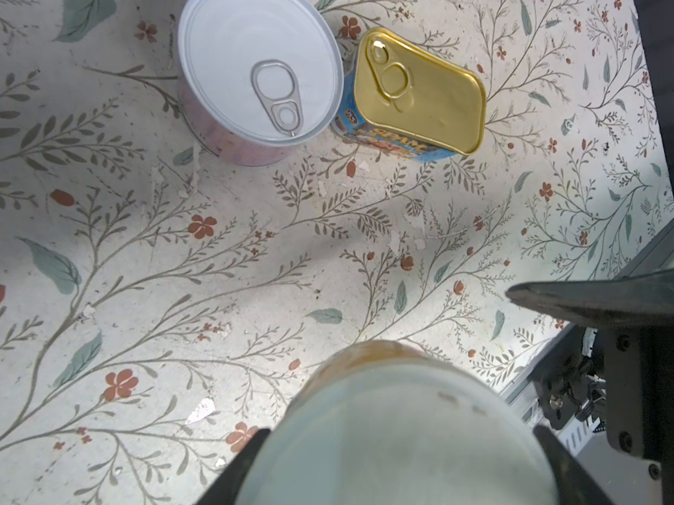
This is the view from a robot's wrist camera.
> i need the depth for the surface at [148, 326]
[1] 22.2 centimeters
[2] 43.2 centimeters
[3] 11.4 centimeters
[1] 22.2 centimeters
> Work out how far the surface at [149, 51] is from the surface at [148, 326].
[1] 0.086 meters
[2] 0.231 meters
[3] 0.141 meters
[3] 0.141 meters
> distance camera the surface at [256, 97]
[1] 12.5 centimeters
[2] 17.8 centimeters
[2] 17.8 centimeters
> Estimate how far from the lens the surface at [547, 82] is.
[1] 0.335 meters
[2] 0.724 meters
[1] 0.335 meters
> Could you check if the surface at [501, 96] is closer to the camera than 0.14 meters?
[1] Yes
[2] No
[2] No
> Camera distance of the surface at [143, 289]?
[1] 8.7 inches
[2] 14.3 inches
[1] 8.7 inches
